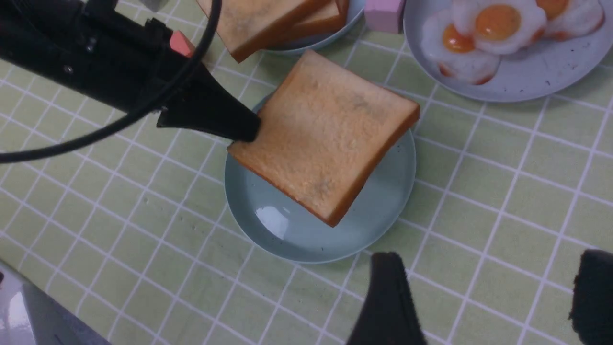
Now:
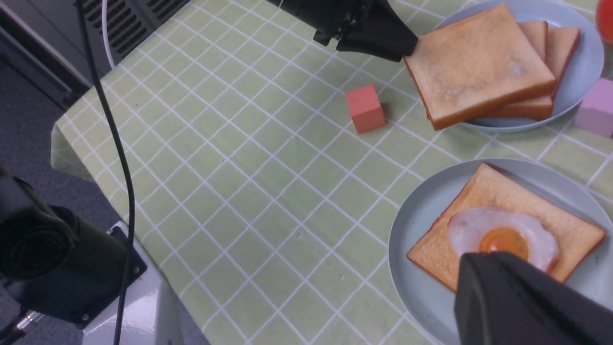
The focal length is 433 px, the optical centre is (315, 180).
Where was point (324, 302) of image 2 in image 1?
[183, 254]
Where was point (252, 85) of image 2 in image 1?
hidden
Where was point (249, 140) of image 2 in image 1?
[76, 118]
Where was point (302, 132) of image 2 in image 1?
hidden
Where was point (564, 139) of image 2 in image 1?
[362, 44]
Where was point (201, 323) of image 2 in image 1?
[73, 309]
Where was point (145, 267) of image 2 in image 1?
[2, 275]
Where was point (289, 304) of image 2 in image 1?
[151, 267]
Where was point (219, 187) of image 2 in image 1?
[57, 174]
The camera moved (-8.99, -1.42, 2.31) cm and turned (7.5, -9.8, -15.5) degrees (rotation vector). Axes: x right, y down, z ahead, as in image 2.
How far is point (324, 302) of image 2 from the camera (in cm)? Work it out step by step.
Same point in image 1: (183, 254)
Lens distortion: small
Corrected for the turn = (183, 254) rotated by (-7.5, 9.8, 15.5) degrees = (235, 281)
Disparity in x = 235 − 324 = -89 px
Pixels from centre = 235 − 315 = -80 px
Depth = (focal length × move right − pixels from centre × move ahead) ÷ disparity = (433 × (-8.99) − (-80) × 2.31) ÷ (-89) = (-3892.67 − (-184.8)) ÷ (-89) = -3707.87 ÷ (-89) = 41.7 cm
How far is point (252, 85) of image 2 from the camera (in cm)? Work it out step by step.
Same point in image 1: hidden, so can't triangulate
Depth ≈ 60.0 cm
